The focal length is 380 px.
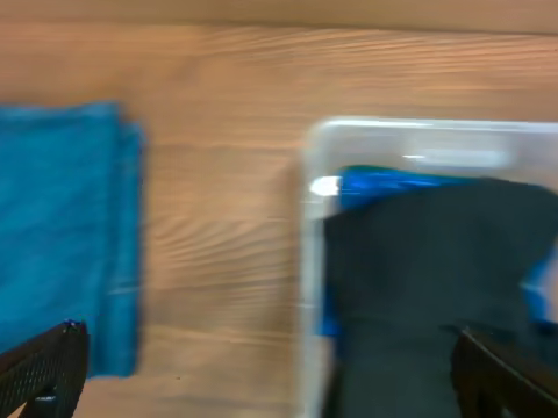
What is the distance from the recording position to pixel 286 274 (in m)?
0.428

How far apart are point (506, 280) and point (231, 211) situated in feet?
0.928

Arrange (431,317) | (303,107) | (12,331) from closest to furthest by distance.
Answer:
(431,317)
(12,331)
(303,107)

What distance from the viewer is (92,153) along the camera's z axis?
1.290 ft

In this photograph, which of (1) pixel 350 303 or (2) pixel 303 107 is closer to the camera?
(1) pixel 350 303

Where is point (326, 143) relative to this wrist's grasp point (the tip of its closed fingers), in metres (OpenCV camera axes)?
(0.043, -0.090, 0.226)

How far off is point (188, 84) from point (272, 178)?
0.162 meters

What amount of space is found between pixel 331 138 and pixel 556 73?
0.346m

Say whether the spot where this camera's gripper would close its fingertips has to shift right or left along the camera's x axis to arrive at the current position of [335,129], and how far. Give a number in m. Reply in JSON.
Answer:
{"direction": "right", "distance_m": 0.050}

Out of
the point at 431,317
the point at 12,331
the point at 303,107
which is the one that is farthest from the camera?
the point at 303,107

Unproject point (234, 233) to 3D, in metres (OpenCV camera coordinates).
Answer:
(-0.052, 0.029, 0.436)

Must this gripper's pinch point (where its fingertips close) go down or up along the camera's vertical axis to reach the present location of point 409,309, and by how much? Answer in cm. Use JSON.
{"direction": "down", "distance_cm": 5.2}

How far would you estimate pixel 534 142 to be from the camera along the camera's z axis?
32.9cm

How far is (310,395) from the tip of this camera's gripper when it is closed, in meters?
0.243

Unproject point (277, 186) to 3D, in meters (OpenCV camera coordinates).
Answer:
(-0.002, -0.027, 0.446)

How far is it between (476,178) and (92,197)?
38.5cm

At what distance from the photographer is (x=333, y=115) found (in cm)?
46.2

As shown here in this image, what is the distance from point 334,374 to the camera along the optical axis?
0.332m

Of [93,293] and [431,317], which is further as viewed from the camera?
[93,293]

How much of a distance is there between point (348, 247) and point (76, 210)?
281 mm

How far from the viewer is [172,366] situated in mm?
410

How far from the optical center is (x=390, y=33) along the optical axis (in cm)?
48.0

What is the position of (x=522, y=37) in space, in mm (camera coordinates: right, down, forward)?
(304, -215, 476)

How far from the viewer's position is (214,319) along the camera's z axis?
419 millimetres

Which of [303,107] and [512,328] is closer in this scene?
[512,328]

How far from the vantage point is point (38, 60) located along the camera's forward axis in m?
0.479

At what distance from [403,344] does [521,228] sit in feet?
0.495
